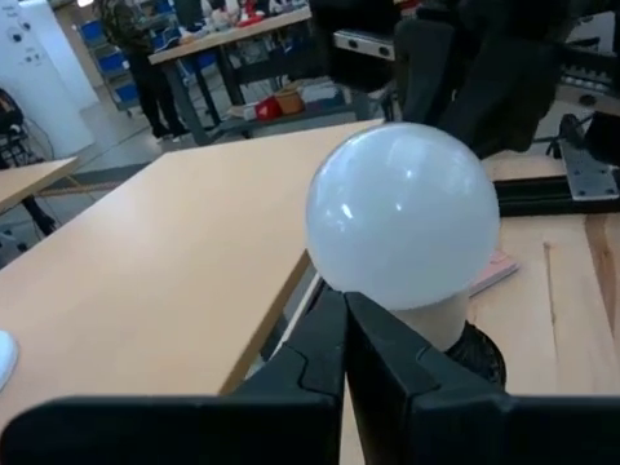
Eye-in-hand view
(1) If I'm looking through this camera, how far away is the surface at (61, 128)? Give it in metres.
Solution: The depth is 3.985 m.
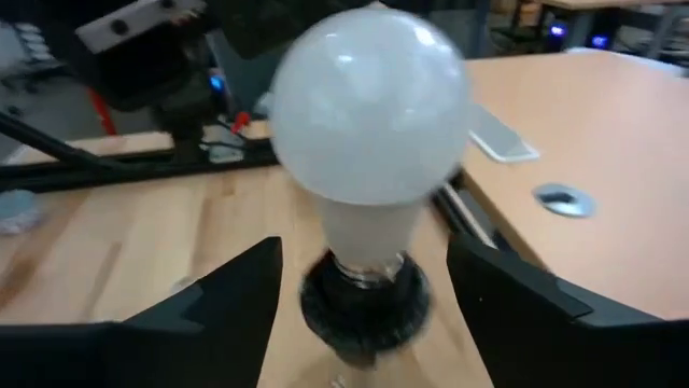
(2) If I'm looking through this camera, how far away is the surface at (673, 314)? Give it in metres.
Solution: The depth is 0.343 m.
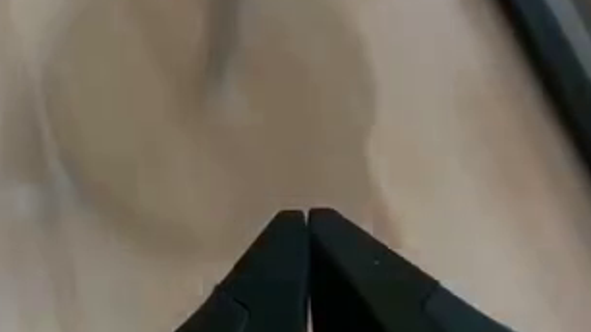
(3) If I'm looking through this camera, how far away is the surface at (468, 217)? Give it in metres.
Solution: The depth is 0.304 m.
